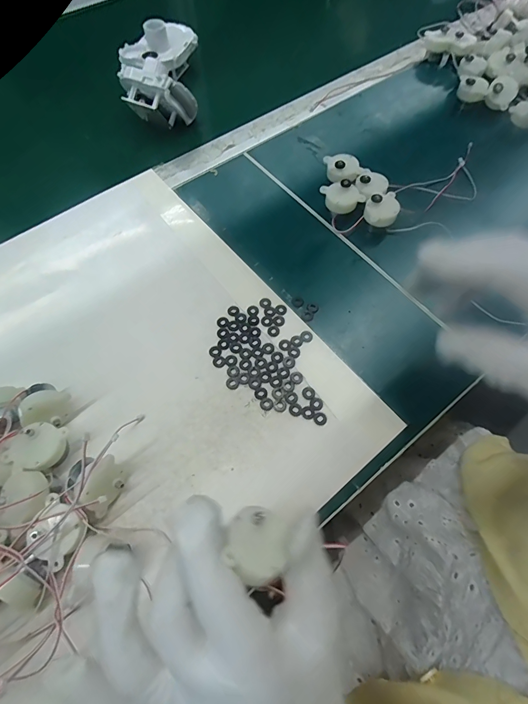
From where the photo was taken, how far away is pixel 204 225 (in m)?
0.367

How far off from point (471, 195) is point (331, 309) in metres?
0.213

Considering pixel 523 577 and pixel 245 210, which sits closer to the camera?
pixel 523 577

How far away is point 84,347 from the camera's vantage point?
310 mm

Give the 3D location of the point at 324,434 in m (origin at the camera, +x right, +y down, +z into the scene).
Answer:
(0.047, 0.064, 0.275)

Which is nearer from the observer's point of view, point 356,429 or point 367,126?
point 356,429

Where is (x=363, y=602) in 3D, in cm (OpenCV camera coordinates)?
(9.1, 23.1, 32.5)

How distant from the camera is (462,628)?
230mm

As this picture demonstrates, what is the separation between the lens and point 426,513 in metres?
0.312

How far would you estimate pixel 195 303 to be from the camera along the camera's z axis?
0.325m

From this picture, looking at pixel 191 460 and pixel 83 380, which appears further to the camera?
pixel 83 380

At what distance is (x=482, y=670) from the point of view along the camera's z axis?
19.7 cm

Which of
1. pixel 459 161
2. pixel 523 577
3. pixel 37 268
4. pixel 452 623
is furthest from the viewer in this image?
pixel 459 161

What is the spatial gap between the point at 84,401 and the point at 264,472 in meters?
0.156

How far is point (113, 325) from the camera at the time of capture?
319 millimetres

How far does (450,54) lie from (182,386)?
0.572 meters

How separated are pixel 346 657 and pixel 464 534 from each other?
0.559 ft

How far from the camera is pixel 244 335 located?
0.313 metres

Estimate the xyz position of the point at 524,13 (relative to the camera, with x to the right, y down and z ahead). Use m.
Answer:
(0.365, -0.475, 0.494)

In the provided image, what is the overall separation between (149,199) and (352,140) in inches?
9.86

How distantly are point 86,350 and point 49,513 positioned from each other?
5.28 inches

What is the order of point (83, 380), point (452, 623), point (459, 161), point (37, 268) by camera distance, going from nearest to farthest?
point (452, 623) → point (83, 380) → point (37, 268) → point (459, 161)

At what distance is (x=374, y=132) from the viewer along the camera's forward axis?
1.395 feet
